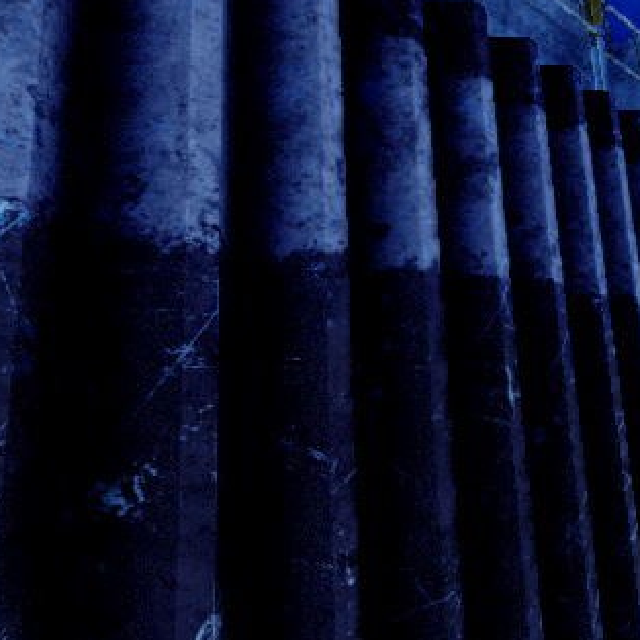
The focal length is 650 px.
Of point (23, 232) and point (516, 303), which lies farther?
point (516, 303)

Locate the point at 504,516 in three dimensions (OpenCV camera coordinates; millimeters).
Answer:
(664, 681, 2626)

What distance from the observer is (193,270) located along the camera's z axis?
160cm

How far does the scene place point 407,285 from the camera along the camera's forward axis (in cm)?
230

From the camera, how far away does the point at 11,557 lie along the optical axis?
1.33 m

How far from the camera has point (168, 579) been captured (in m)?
1.55

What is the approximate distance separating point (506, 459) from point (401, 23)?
1688mm

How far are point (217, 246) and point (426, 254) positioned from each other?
0.92 m

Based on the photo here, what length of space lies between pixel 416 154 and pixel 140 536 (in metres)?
1.52

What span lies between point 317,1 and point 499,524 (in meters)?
1.98

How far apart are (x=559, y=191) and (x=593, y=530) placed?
1614 mm

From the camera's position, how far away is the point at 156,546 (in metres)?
1.55

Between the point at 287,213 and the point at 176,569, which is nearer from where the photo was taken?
the point at 176,569

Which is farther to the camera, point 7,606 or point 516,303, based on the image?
point 516,303

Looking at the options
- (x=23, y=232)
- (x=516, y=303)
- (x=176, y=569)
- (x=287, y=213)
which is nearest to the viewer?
(x=23, y=232)

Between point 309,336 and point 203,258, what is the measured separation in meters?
0.45

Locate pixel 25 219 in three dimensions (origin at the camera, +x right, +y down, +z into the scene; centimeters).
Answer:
(-61, -21, 130)

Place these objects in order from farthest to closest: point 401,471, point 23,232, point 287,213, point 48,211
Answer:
point 401,471, point 287,213, point 48,211, point 23,232

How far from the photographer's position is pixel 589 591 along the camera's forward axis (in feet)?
9.81

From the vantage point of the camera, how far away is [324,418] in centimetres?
192

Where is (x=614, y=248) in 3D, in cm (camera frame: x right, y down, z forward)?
(164, -44, 376)

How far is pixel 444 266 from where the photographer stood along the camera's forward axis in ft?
8.71

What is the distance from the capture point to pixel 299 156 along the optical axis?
195 centimetres
